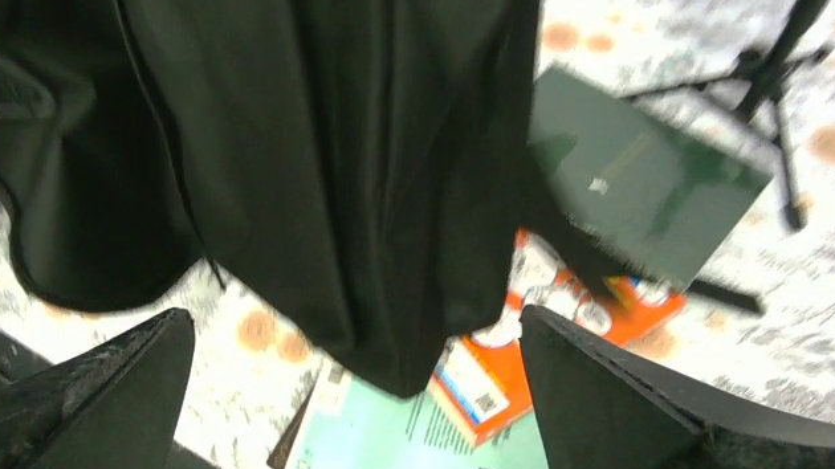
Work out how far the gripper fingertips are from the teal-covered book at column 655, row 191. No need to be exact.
0.41 metres away.
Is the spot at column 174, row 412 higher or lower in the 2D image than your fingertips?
The spot at column 174, row 412 is lower in the 2D image.
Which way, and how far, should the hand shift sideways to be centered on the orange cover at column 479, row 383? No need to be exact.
Approximately 0.08 metres right.
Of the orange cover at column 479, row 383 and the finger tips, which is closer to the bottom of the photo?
The orange cover at column 479, row 383 is nearer the bottom of the photo than the finger tips.
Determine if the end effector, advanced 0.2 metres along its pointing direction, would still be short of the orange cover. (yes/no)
No.
